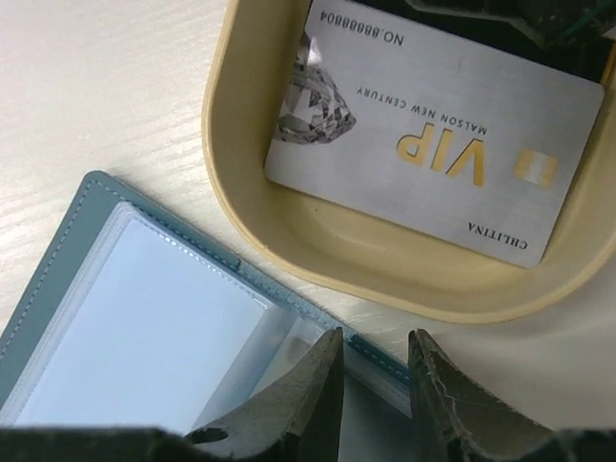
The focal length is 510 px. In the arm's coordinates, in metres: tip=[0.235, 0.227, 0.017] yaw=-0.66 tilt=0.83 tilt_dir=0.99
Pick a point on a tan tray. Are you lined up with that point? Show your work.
Tan tray: at (359, 256)
Going straight down, the gripper lands at: (378, 332)
Offset right in the image ≈ -0.005 m
Offset up in the image ≈ 0.024 m
Image right, in the arm's axes = (cos(yaw), sin(yaw)) = (cos(-0.66), sin(-0.66)) = (0.790, -0.613)
Image up, in the arm's axes = (-sin(yaw), cos(yaw)) = (0.613, 0.790)
Move = offset right * image right + offset up * image up = -0.005 * (0.790, -0.613) + 0.024 * (0.613, 0.790) = (0.011, 0.022) m
Target = tip + move = (0.235, 0.227) + (0.011, 0.022) = (0.246, 0.249) m
Length of the move = sqrt(0.011^2 + 0.022^2) = 0.025 m
Lined up (within 0.02 m)? 0.025 >= 0.02, so no
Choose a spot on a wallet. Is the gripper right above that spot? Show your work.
Wallet: at (154, 333)
Going straight down, the gripper lands at: (378, 332)
Offset right in the image ≈ -0.071 m
Offset up in the image ≈ 0.000 m
Image right, in the arm's axes = (cos(yaw), sin(yaw)) = (cos(-0.66), sin(-0.66)) = (0.790, -0.613)
Image up, in the arm's axes = (-sin(yaw), cos(yaw)) = (0.613, 0.790)
Move = offset right * image right + offset up * image up = -0.071 * (0.790, -0.613) + 0.000 * (0.613, 0.790) = (-0.056, 0.044) m
Target = tip + move = (0.235, 0.227) + (-0.056, 0.044) = (0.179, 0.271) m
Length of the move = sqrt((-0.056)^2 + 0.044^2) = 0.071 m
Lined up (within 0.02 m)? 0.071 >= 0.02, so no
